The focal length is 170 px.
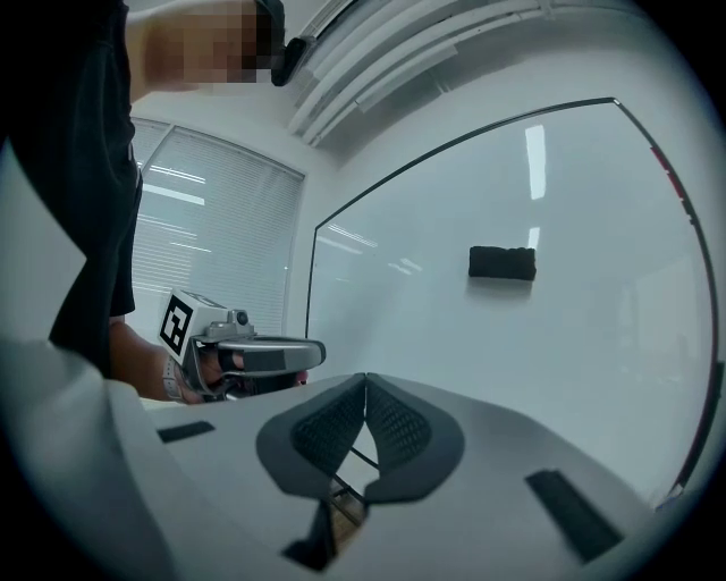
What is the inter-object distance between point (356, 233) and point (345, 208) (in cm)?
17.4

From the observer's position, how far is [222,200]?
0.84 metres

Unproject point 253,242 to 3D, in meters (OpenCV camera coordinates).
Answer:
(-0.724, -0.310, 0.983)

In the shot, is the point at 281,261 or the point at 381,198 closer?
the point at 381,198

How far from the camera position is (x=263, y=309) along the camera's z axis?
3.293 ft

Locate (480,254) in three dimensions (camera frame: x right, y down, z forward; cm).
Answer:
(20.6, -6.2, 26.8)

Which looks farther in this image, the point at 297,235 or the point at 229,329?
the point at 297,235

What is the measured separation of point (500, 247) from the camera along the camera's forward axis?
0.25 m

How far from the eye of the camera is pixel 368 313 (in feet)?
1.65

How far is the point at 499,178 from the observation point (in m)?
0.27

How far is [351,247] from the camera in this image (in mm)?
612

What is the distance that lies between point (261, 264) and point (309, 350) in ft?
3.53

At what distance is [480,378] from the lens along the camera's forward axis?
0.26 meters

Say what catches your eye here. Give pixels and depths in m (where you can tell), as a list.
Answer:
- eraser (501, 261): 0.242 m
- whiteboard (591, 342)

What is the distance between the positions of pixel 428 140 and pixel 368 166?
516 millimetres

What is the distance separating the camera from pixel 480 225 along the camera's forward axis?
30.3 centimetres

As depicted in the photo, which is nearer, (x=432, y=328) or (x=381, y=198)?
(x=432, y=328)

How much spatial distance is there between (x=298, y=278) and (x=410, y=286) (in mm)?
958
